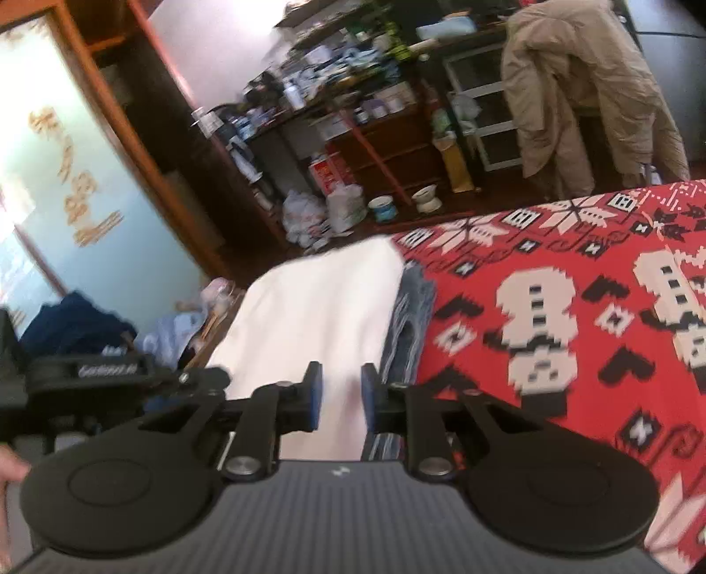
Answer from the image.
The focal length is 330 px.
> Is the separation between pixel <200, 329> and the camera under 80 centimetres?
nope
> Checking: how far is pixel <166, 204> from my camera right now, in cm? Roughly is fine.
Pixel <166, 204> sits about 138 centimetres away.
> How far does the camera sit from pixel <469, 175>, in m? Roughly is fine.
Approximately 1.37 metres.
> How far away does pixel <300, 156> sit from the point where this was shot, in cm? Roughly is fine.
Around 205 centimetres.
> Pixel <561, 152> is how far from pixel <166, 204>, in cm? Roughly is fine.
Best guess: 162 centimetres.
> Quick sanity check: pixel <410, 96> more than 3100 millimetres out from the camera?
nope
